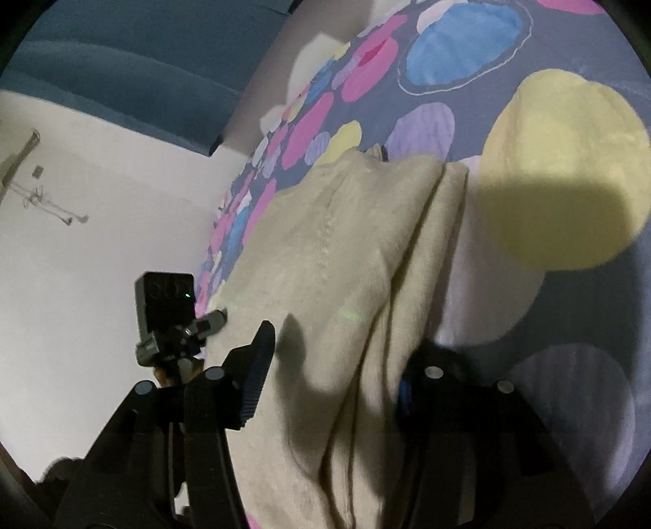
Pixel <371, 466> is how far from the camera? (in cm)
~7.8 centimetres.
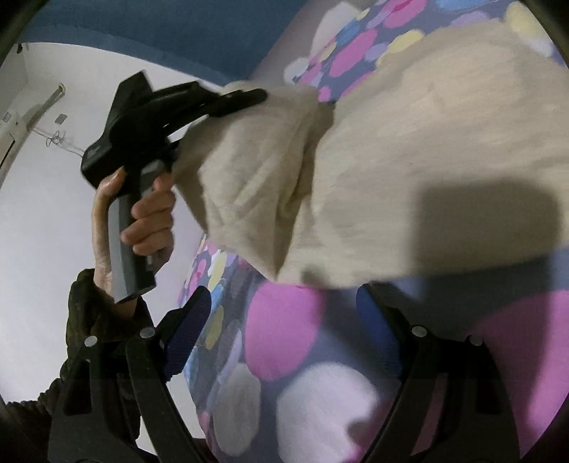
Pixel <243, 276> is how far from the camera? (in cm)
~31.5 centimetres.
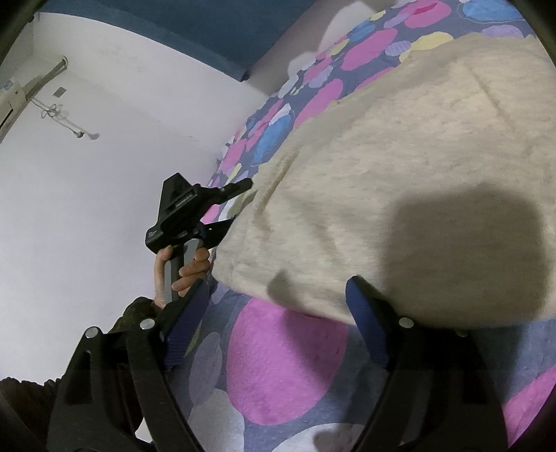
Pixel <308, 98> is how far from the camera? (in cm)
~40.3 centimetres.
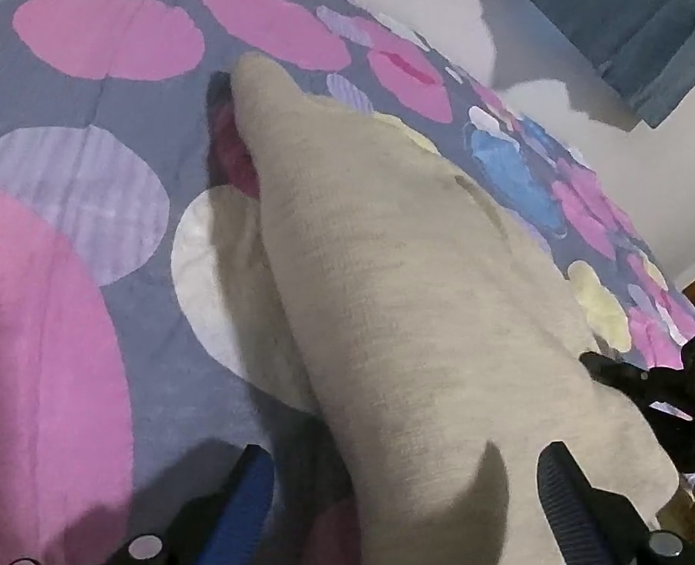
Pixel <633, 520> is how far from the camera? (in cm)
~7.1 centimetres.
